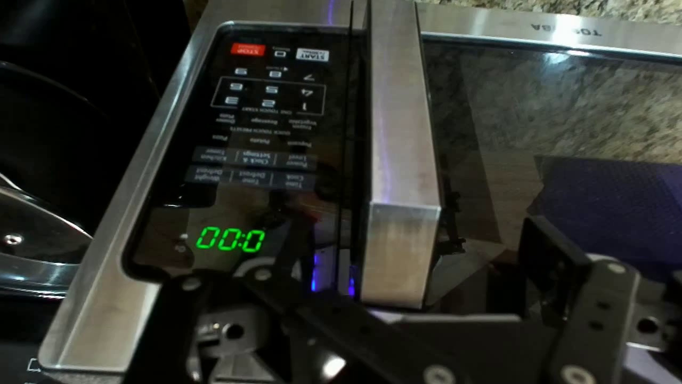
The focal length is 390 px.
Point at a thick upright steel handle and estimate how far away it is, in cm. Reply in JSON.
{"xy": [402, 122], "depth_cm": 15.1}
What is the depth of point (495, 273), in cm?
16.2
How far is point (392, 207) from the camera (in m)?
0.13
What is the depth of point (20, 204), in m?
0.28
